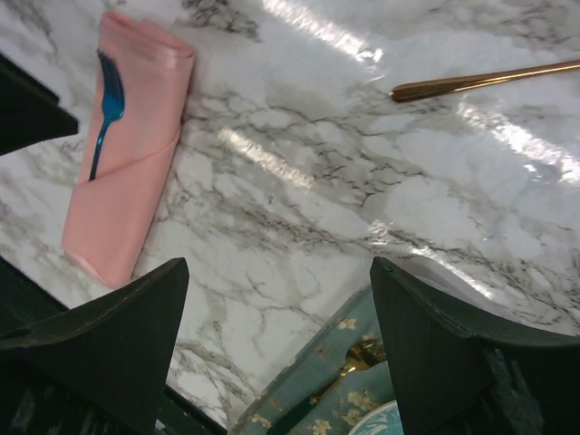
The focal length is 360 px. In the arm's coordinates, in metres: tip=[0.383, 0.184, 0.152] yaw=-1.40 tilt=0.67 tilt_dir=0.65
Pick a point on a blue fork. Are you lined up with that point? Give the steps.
Blue fork: at (113, 97)
Spot straight below the gripper: (344, 197)
Error right in the image ~ -0.196 m
Error up in the image ~ 0.077 m
Image right, in the arm's axes = (cos(yaw), sin(yaw)) = (cos(-1.40), sin(-1.40)) = (0.170, -0.985)
Image up, in the arm's axes = (-sin(yaw), cos(yaw)) = (0.985, 0.170)
Move = error right * image right + error up * image up = -0.196 * (0.170, -0.985) + 0.077 * (0.985, 0.170) = (0.043, 0.206) m
Target = tip + move = (0.383, 0.184) + (0.043, 0.206) = (0.426, 0.390) m
Length of the move = sqrt(0.043**2 + 0.206**2) = 0.210 m
Lined up (within 0.02 m)? 0.210 >= 0.02, so no
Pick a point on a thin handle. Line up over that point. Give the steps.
Thin handle: at (405, 92)
Spot straight below the gripper: (344, 197)
Error right in the image ~ 0.039 m
Error up in the image ~ 0.074 m
Image right, in the arm's axes = (cos(yaw), sin(yaw)) = (cos(-1.40), sin(-1.40)) = (0.170, -0.985)
Image up, in the arm's axes = (-sin(yaw), cos(yaw)) = (0.985, 0.170)
Move = error right * image right + error up * image up = 0.039 * (0.170, -0.985) + 0.074 * (0.985, 0.170) = (0.080, -0.026) m
Target = tip + move = (0.383, 0.184) + (0.080, -0.026) = (0.463, 0.158) m
Length of the move = sqrt(0.080**2 + (-0.026)**2) = 0.084 m
Lined up before the move (within 0.02 m)? 0.084 >= 0.02, so no
